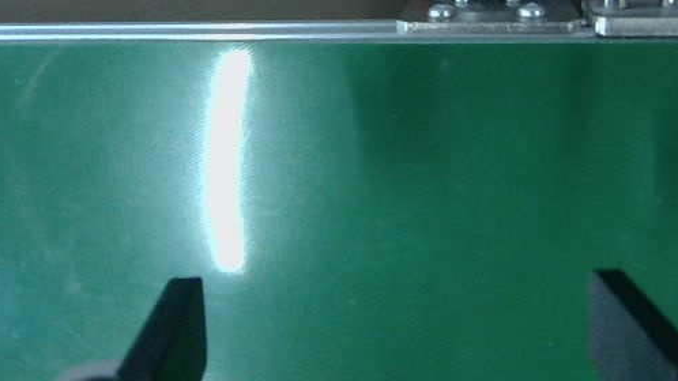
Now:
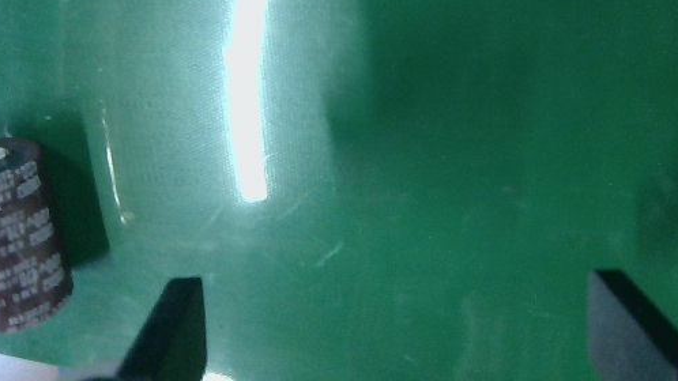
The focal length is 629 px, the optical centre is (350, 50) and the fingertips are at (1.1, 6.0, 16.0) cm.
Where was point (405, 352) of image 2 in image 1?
out of view
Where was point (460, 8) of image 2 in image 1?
[416, 80]
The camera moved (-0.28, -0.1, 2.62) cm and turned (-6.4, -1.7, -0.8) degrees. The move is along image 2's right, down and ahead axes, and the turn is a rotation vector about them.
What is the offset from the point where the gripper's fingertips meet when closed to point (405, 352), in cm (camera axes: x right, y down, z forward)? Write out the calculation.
In image 1: out of view, so can't triangulate
Depth by eye: about 18.4 cm
Right of the camera = (x - centre x) * depth / focal length = (405 - 350) * 18.4 / 629 = 1.6 cm
Down from the camera = (y - centre y) * depth / focal length = (352 - 50) * 18.4 / 629 = 8.8 cm
From the fingertips = (right, down, depth) - fingertips = (1.6, 8.8, 18.4) - (1.1, 6.0, 16.0) = (0.5, 2.8, 2.4) cm
Between the fingers? no
